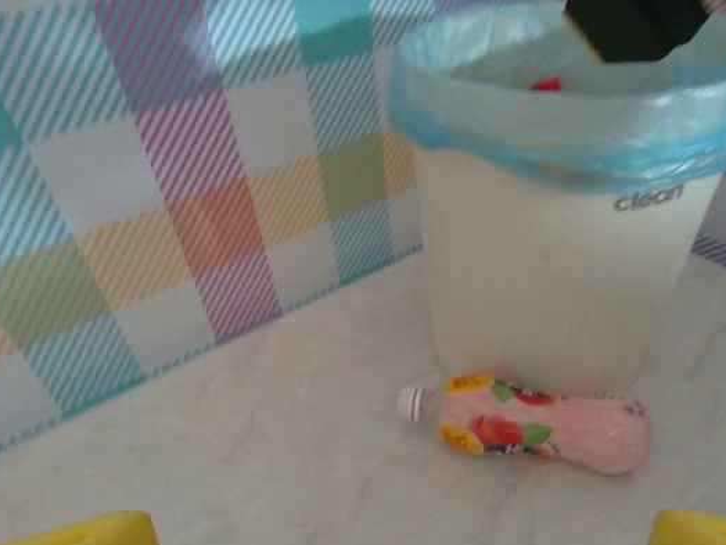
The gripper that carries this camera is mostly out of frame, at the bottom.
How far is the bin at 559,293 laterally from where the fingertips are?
12.6cm right
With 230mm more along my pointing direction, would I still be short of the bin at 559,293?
yes
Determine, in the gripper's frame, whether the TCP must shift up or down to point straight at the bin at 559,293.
down
